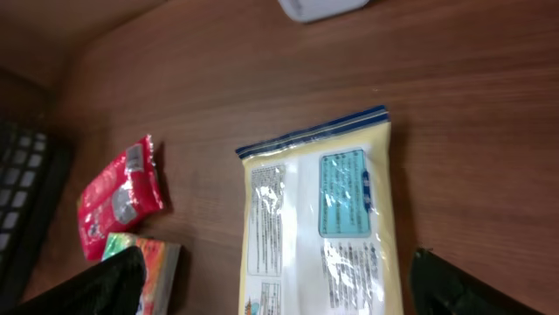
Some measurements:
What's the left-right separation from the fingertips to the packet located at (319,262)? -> 2.8 centimetres to the right
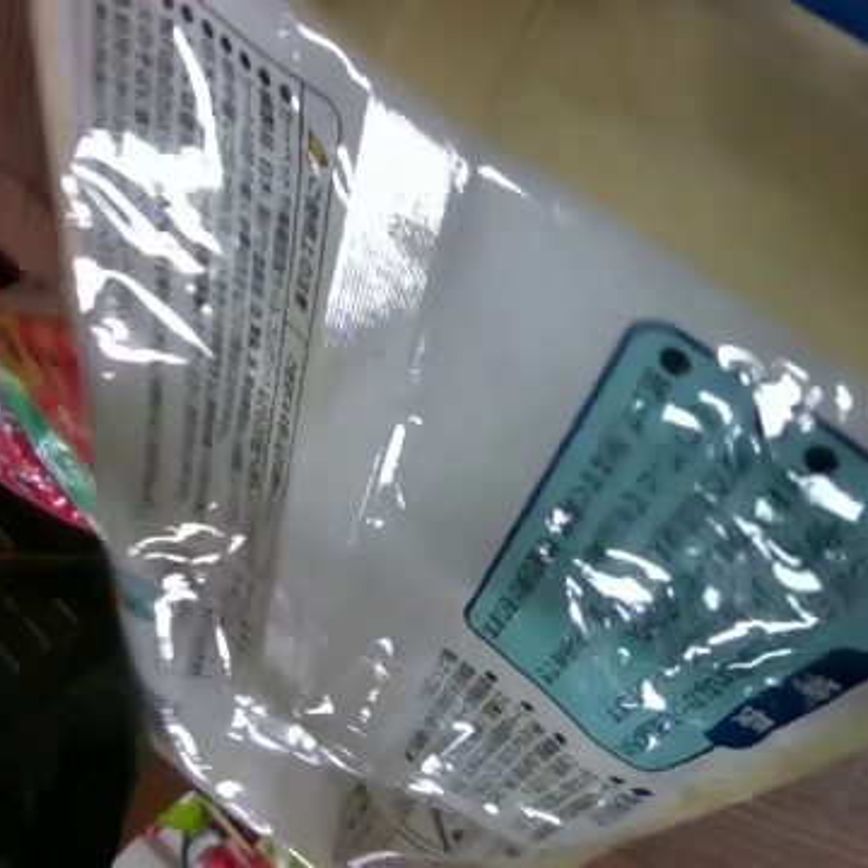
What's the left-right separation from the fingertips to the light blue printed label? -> 2.0 centimetres to the right
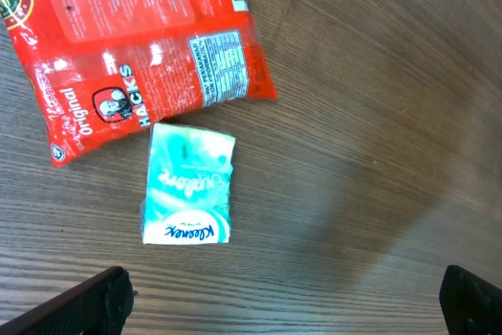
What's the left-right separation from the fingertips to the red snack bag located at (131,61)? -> 8.0 centimetres to the left
